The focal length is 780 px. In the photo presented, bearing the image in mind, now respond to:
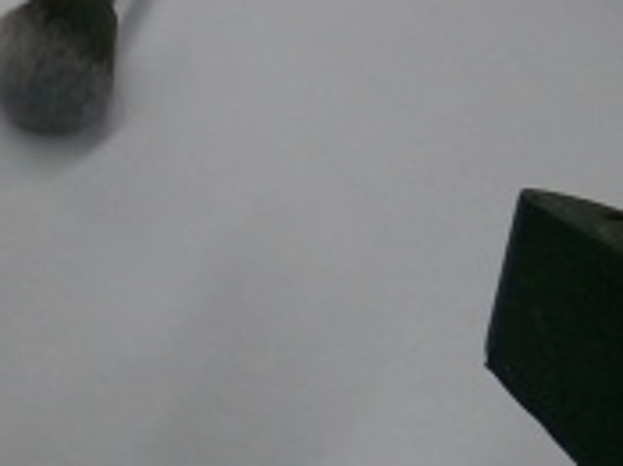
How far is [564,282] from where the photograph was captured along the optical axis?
0.097 metres

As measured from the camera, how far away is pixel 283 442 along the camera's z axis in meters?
0.168

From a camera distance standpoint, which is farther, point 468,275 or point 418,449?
point 468,275

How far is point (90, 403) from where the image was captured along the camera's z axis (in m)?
0.164

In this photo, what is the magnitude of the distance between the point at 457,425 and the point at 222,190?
80mm

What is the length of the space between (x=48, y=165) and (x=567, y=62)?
0.150m

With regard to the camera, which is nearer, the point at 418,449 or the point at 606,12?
the point at 418,449

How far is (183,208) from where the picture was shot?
0.642 feet

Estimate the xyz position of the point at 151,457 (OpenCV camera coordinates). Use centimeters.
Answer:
(-3.4, 4.8, 16.0)

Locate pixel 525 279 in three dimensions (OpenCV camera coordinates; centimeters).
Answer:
(2.6, 0.6, 10.3)

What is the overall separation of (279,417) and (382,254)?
0.167ft

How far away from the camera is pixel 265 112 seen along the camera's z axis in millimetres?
216

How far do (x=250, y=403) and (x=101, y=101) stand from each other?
3.42 inches

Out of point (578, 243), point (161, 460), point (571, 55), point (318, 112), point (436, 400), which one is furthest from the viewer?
point (571, 55)

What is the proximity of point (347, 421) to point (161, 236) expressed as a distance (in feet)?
0.206

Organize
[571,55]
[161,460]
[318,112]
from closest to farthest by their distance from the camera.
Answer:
[161,460] → [318,112] → [571,55]

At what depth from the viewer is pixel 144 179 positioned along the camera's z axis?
0.650 ft

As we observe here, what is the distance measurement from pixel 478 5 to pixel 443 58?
0.026 metres

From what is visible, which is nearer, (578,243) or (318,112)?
(578,243)

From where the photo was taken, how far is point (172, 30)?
227 millimetres

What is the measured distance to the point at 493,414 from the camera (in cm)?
18.1

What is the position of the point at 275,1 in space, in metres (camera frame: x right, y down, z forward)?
(-0.012, -0.068, 0.240)

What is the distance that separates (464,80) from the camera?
0.234m
